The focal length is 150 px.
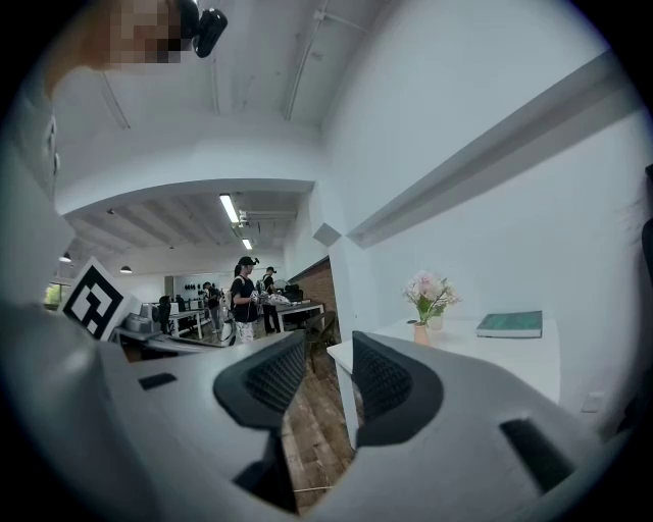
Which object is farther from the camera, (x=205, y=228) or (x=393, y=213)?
(x=205, y=228)

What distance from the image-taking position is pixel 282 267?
18.011 ft

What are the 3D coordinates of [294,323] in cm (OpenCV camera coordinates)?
(-74.6, 150.1, 321.9)

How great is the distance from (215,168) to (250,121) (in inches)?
33.64

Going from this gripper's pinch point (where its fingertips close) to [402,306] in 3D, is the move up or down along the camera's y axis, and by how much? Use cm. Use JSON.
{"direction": "down", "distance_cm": 30.5}

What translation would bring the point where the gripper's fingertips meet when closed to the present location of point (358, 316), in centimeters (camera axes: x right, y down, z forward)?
(27.3, 46.7, 115.4)

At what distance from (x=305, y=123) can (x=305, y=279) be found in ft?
10.178

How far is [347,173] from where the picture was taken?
1.277 meters

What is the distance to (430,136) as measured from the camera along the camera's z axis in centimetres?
54.0

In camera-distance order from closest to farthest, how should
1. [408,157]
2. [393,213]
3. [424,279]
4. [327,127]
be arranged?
[424,279], [408,157], [393,213], [327,127]

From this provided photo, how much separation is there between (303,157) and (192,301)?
513.1cm

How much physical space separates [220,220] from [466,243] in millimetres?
5445

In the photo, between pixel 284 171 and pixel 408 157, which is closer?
pixel 408 157

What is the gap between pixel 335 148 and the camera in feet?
4.737

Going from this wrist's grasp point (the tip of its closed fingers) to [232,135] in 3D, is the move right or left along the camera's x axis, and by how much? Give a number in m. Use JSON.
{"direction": "left", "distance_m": 1.080}

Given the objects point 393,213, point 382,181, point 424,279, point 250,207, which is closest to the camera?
point 424,279

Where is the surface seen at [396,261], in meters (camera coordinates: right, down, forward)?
(0.494, 0.036, 1.053)

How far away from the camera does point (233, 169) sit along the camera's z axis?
1.246 m

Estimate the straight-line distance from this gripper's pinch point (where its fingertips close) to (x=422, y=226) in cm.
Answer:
95.7

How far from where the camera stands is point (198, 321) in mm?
3089

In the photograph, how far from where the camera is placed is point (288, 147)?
4.969 feet

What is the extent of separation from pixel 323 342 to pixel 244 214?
307.4 cm

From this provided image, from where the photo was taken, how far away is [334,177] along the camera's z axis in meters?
1.522

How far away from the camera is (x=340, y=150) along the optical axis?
1349 millimetres

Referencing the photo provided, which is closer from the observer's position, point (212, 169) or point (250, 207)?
point (212, 169)

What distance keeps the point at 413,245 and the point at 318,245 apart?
60.60 inches

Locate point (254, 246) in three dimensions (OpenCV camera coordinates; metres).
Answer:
(-2.697, -0.380, 5.330)
